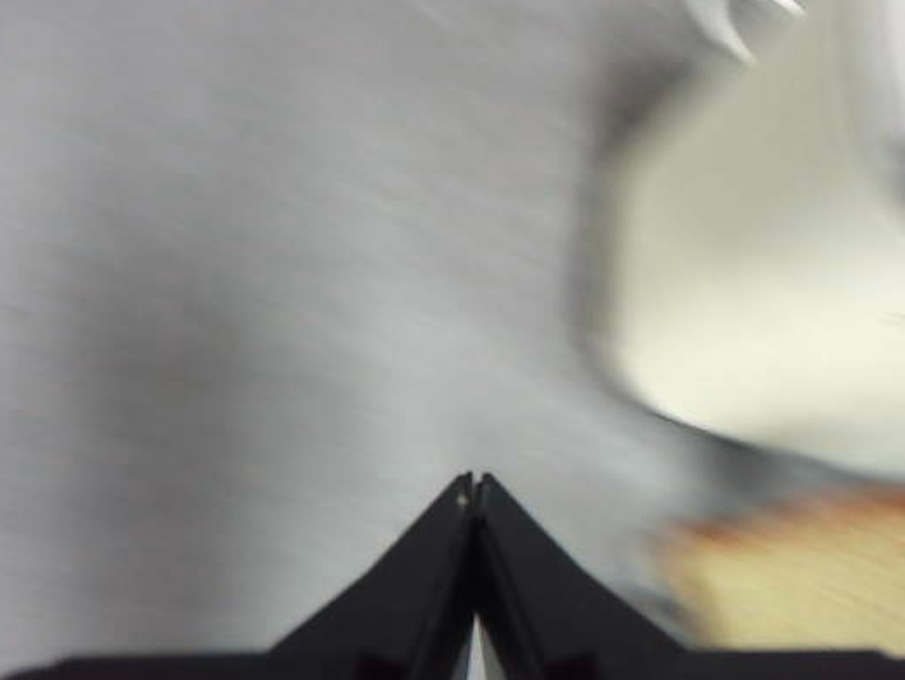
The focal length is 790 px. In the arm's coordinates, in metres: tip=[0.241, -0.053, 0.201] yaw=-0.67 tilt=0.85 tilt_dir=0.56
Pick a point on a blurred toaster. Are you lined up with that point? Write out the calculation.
Blurred toaster: at (772, 288)
Where the gripper would land if lowered straight down: (298, 629)
Offset right in the picture ≈ 0.131 m
Offset up in the picture ≈ 0.101 m
Picture right, in the arm's axes = (cos(yaw), sin(yaw)) = (cos(-0.67), sin(-0.67)) = (0.784, -0.621)
Picture up, in the arm's axes = (-sin(yaw), cos(yaw)) = (0.621, 0.784)
Move = offset right × picture right + offset up × picture up = 0.131 × (0.784, -0.621) + 0.101 × (0.621, 0.784) = (0.165, -0.002) m
Goal = tip + move = (0.241, -0.053) + (0.165, -0.002) = (0.406, -0.055) m
Length of the move = √(0.165² + (-0.002)²) = 0.165 m
Lined up (within 0.02 m)? 0.165 ≥ 0.02, so no
